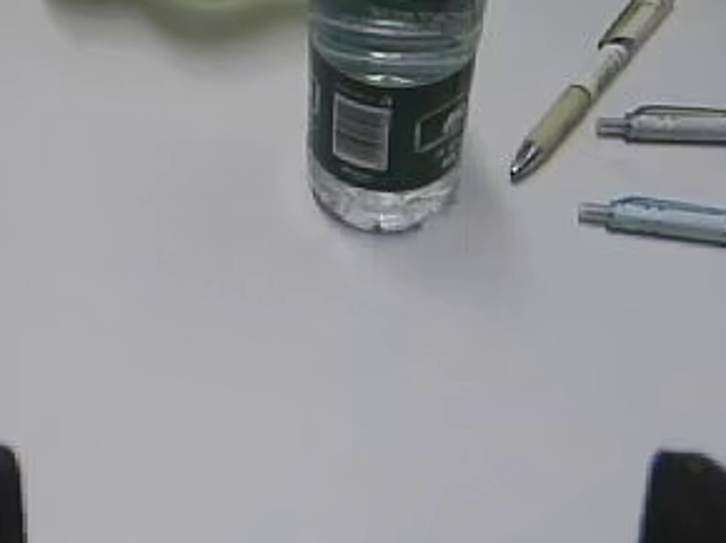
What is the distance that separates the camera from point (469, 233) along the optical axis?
18.35 inches

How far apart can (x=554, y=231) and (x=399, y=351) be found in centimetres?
8.3

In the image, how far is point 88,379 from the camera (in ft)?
1.371

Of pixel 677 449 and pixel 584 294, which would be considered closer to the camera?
pixel 677 449

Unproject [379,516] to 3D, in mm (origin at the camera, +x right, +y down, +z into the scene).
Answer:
(5, 77, 392)

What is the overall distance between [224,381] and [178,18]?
0.632ft

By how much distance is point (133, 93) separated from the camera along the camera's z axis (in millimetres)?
506

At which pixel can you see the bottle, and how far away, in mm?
(399,28), 387 mm

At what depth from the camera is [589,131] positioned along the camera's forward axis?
50.3 centimetres

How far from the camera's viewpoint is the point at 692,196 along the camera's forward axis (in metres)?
0.483

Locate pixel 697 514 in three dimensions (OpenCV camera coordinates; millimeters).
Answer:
(28, 20, 106)

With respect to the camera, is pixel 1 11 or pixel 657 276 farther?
pixel 1 11

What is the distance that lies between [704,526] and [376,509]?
296 millimetres

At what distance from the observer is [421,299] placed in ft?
1.463

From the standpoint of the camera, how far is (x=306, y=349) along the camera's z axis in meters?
0.430

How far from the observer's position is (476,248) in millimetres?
462

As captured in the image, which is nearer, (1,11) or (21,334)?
(21,334)

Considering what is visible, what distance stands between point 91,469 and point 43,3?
0.239 meters
